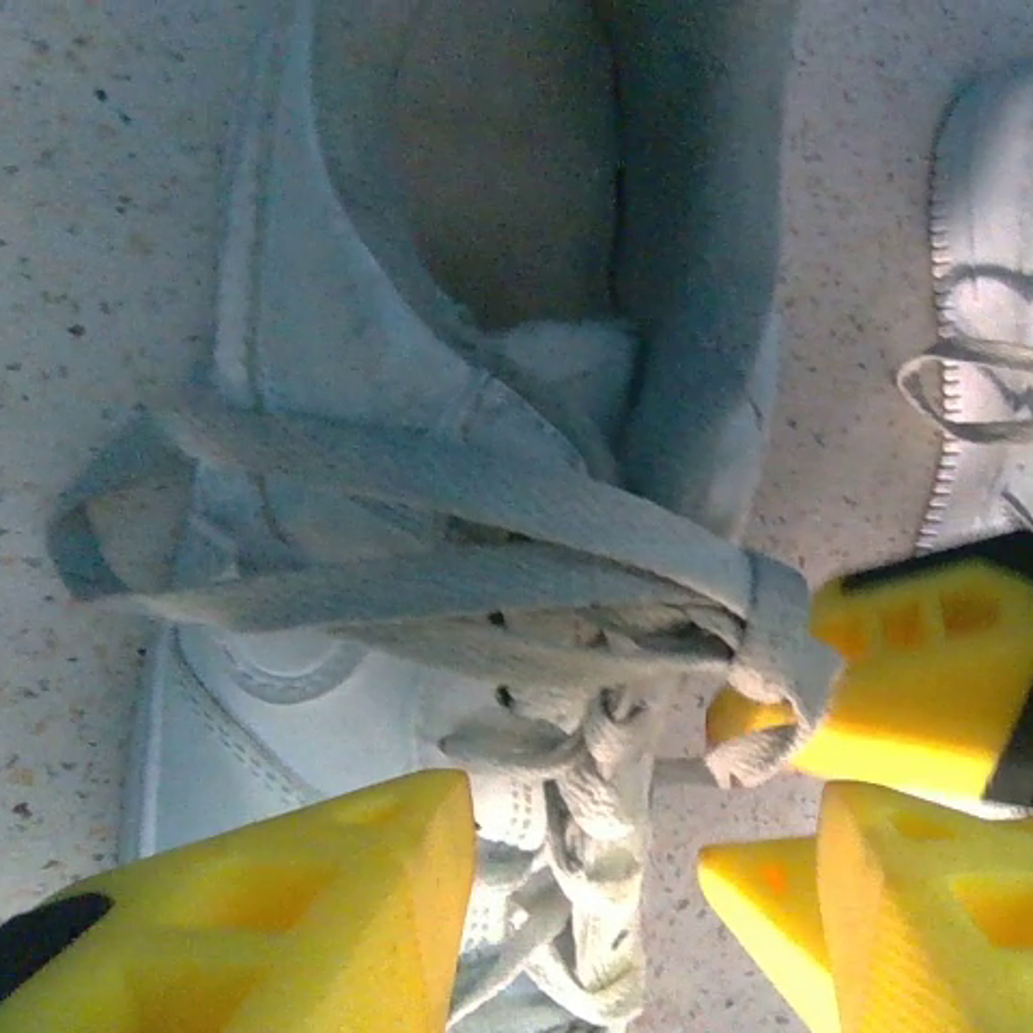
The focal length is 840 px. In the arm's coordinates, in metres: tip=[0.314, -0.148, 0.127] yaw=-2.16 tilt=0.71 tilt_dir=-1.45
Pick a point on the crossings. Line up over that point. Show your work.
Crossings: pixel (560, 861)
Going straight down, the gripper lands at: (551, 763)
Gap right in the picture ≈ 0.004 m
Gap up in the picture ≈ -0.017 m
Picture right, in the arm's axes = (cos(yaw), sin(yaw)) = (cos(-2.16), sin(-2.16)) = (-0.556, -0.831)
Picture up, in the arm's axes = (-sin(yaw), cos(yaw)) = (0.831, -0.556)
Move = gap right × picture right + gap up × picture up = 0.004 × (-0.556, -0.831) + (-0.017) × (0.831, -0.556) = (-0.016, 0.006) m
Goal = tip + move = (0.314, -0.148) + (-0.016, 0.006) = (0.298, -0.142) m
Length of the move = √((-0.016)² + 0.006²) = 0.017 m
Lined up before moving (within 0.02 m)? 0.017 < 0.02, so yes
